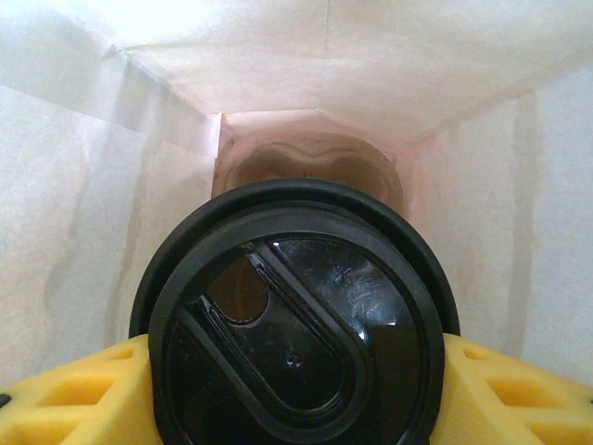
the depth at pixel (241, 357)?
[a] 155 mm
[b] 82 mm
=> b
Report the depth value at pixel (75, 398).
[a] 105 mm
[b] 70 mm
[c] 157 mm
=> b
Work out how far pixel (224, 356) is from the camera's viewpoint.
[a] 117 mm
[b] 56 mm
[c] 39 mm
[d] 81 mm
=> d
How far does pixel (350, 208) sit from pixel (193, 336)?
[a] 48 mm
[b] 122 mm
[c] 76 mm
[d] 195 mm
=> a
